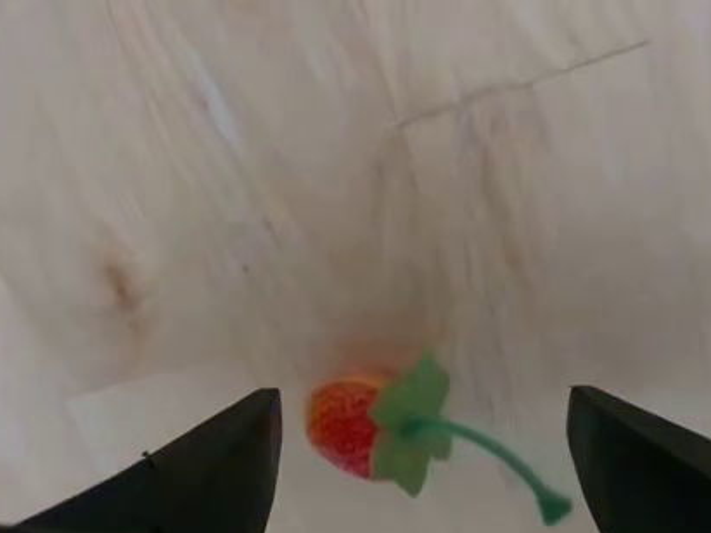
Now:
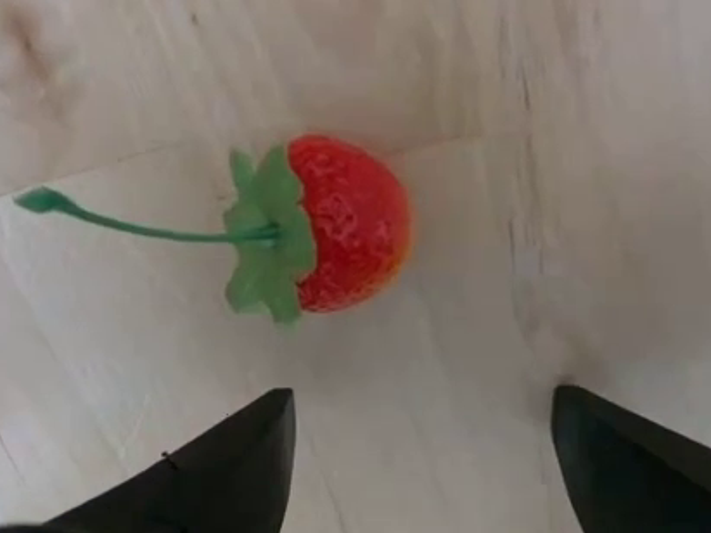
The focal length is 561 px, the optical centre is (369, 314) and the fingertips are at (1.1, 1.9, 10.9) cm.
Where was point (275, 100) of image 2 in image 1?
[306, 318]
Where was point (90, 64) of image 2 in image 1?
[167, 298]
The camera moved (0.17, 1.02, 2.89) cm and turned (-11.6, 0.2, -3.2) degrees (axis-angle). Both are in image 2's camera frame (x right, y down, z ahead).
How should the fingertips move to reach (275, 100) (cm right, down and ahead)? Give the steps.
In image 1: (306, 318)
Lens distortion: small
Corrected for the turn = (306, 318) rotated by (11.6, -0.2, 3.2) degrees = (306, 199)
Parallax in y = 199 − 100 = 99 px
Pixels from centre = 199 − 314 = -115 px
Depth = (focal length × move down − pixels from centre × move ahead) / parallax = (561 × 1.02 − (-115) × 2.89) / 99 = (572.22 − (-332.35)) / 99 = 904.57 / 99 = 9.1 cm
Right of the camera = (x − centre x) × depth / focal length = (275 − 369) × 9.1 / 561 = -1.5 cm
Down from the camera = (y − centre y) × depth / focal length = (100 − 314) × 9.1 / 561 = -3.5 cm
From the fingertips = (right, down, depth) − fingertips = (-1.5, -3.5, 9.1) − (1.1, 1.9, 10.9) = (-2.6, -5.4, -1.8) cm
Between the fingers? no
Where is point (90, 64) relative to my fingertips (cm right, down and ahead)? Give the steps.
In image 1: (167, 298)
Lens distortion: small
Corrected for the turn = (167, 298) rotated by (11.6, -0.2, 3.2) degrees = (163, 170)
Parallax in y = 170 − 64 = 106 px
Pixels from centre = 170 − 314 = -144 px
Depth = (focal length × move down − pixels from centre × move ahead) / parallax = (561 × 1.02 − (-144) × 2.89) / 106 = (572.22 − (-416.16)) / 106 = 988.38 / 106 = 9.3 cm
Right of the camera = (x − centre x) × depth / focal length = (90 − 369) × 9.3 / 561 = -4.6 cm
Down from the camera = (y − centre y) × depth / focal length = (64 − 314) × 9.3 / 561 = -4.1 cm
From the fingertips = (right, down, depth) − fingertips = (-4.6, -4.1, 9.3) − (1.1, 1.9, 10.9) = (-5.7, -6.0, -1.6) cm
Between the fingers? no
